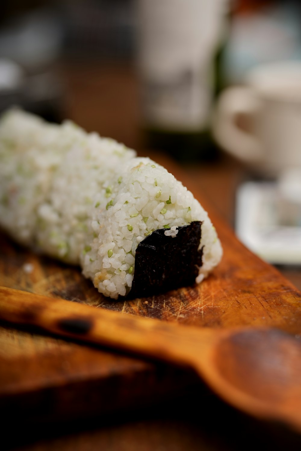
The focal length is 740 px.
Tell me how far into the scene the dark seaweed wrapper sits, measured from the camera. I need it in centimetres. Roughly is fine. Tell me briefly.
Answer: Roughly 38 cm.
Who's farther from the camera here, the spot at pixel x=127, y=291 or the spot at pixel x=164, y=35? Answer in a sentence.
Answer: The spot at pixel x=164, y=35 sits farther back.
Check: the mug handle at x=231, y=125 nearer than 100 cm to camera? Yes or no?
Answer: yes
